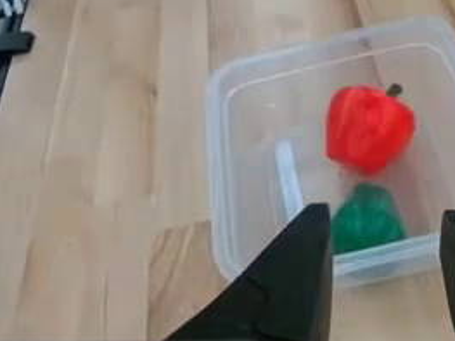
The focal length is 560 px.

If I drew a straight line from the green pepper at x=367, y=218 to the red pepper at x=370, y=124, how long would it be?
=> approx. 2.6 inches
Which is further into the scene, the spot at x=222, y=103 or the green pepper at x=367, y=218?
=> the spot at x=222, y=103
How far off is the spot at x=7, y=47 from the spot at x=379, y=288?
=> approx. 17.0 inches
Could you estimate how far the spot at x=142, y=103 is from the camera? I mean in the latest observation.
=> approx. 19.4 inches
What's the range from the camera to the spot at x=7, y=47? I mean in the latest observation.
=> approx. 22.8 inches
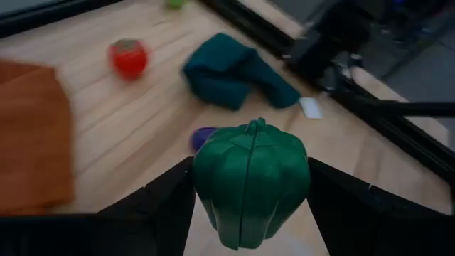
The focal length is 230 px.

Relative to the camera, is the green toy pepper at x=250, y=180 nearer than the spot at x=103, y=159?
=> yes
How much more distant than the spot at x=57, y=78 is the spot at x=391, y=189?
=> approx. 4.6 inches
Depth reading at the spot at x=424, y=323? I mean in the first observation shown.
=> approx. 12.4 inches
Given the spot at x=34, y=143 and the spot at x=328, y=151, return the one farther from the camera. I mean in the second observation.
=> the spot at x=328, y=151
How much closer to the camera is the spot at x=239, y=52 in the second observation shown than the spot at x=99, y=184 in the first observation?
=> 3.2 inches
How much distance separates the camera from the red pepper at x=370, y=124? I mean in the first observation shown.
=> approx. 13.6 inches
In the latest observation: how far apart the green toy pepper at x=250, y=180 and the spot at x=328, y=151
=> approx. 14.2 inches
